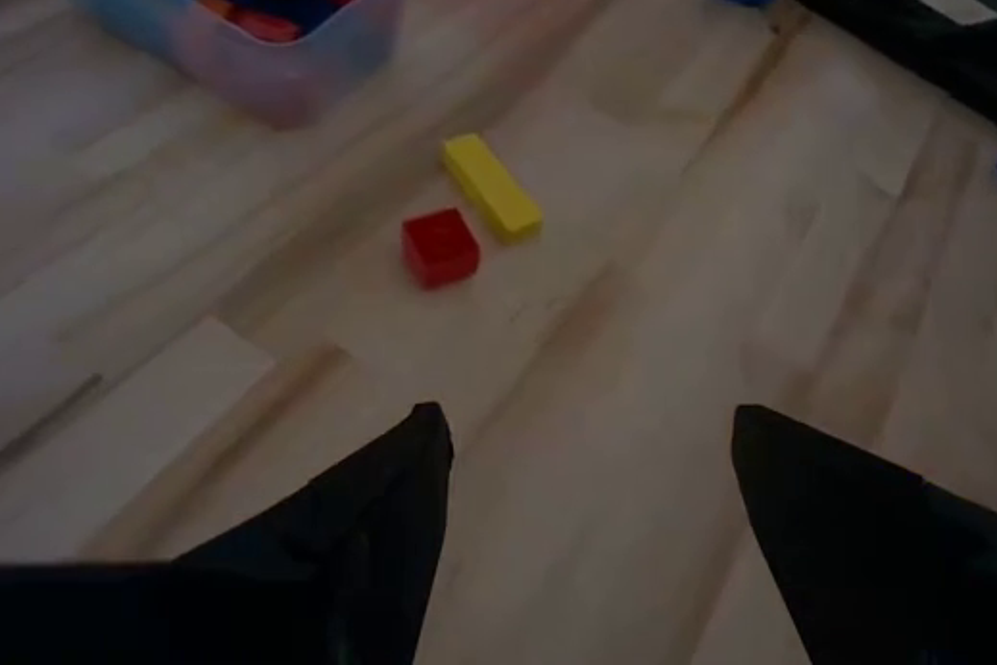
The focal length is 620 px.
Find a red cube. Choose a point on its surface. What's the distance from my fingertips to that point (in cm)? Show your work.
Where the fingertips would meet: at (600, 433), depth ≈ 11.0 cm
Red cube: at (437, 239), depth ≈ 32.1 cm
Forward = object depth - fingertip depth = 32.1 - 11.0 = 21.1 cm
Right of the fingertips ≈ -6.5 cm
Down from the fingertips ≈ -6.3 cm
Straight-line distance = √(forward² + right² + down²) = √(21.1² + (-6.5)² + (-6.3)²) = 23.0 cm
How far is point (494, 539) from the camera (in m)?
0.28
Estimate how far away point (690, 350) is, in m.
0.35
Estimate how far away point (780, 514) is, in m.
0.09
